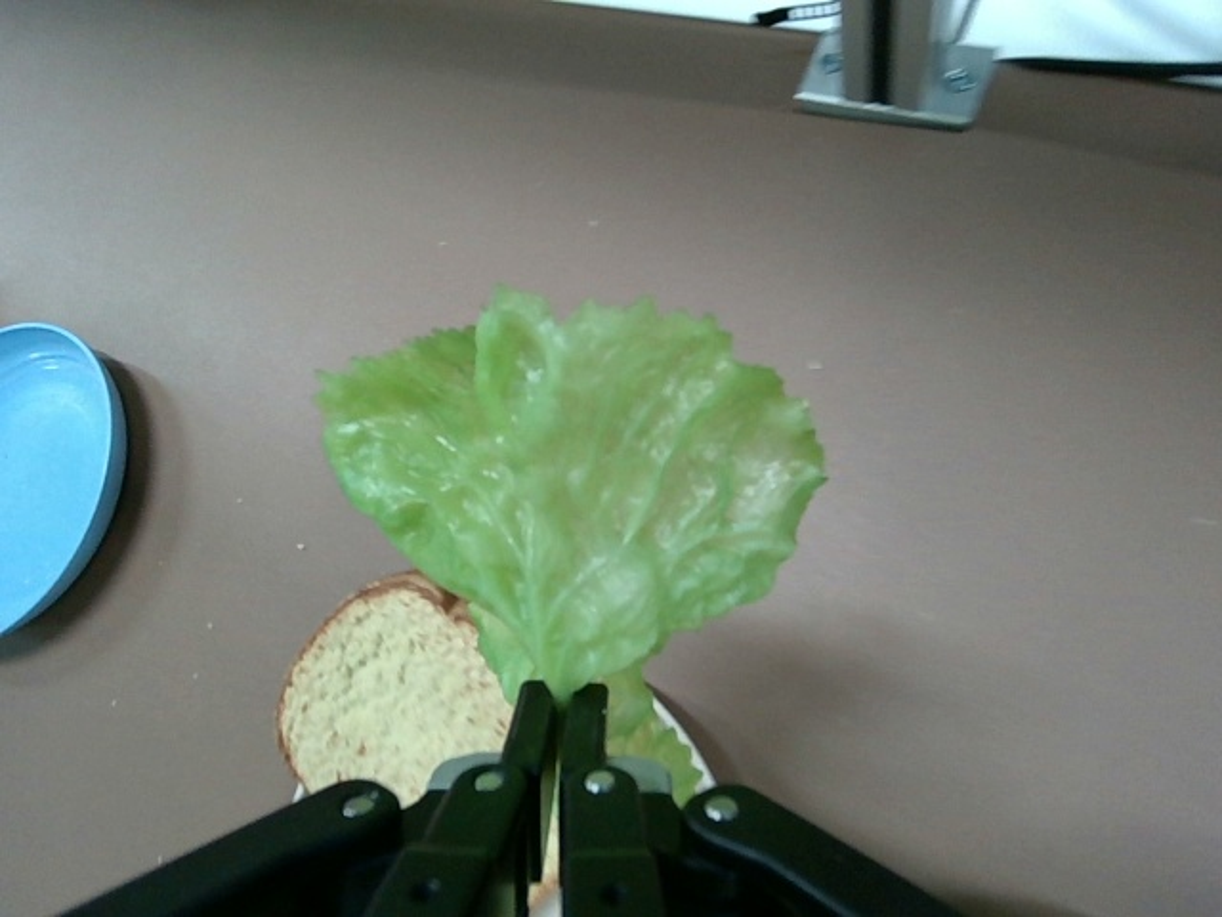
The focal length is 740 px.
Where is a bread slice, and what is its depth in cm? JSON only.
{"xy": [392, 692], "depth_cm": 27.8}
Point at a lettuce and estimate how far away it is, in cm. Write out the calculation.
Position in the image: (600, 478)
Edge pixels: (354, 360), (761, 595)
Size in pixels = √((761 − 354)² + (595 − 360)²) = 470 px
True size ≈ 10.0 cm
Distance = focal length × true size / size in pixels = 740 × 10.0 / 470 = 15.7 cm
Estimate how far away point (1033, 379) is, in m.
0.296
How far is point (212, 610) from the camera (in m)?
0.391
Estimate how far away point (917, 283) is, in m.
0.321
